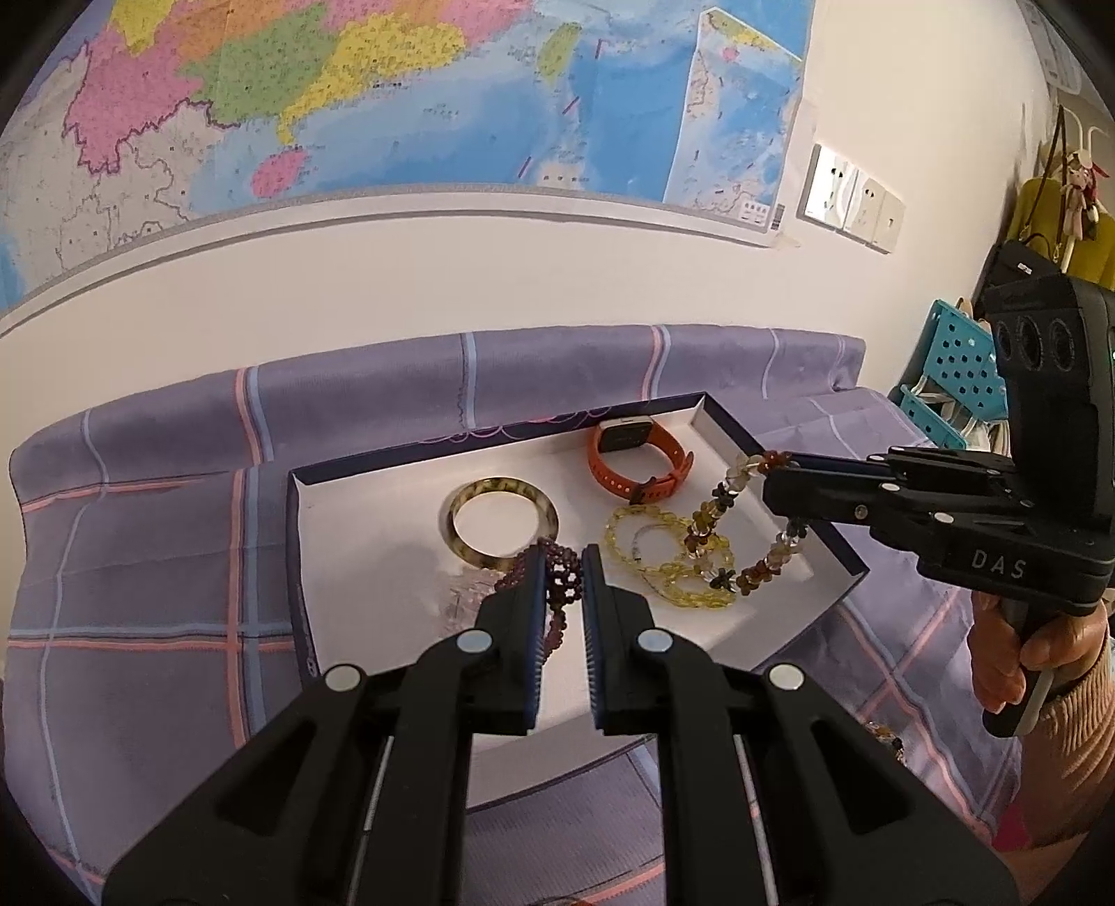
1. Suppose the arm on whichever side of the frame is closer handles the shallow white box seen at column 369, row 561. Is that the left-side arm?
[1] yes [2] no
[1] yes
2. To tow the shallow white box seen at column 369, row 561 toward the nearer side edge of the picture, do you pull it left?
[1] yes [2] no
[1] yes
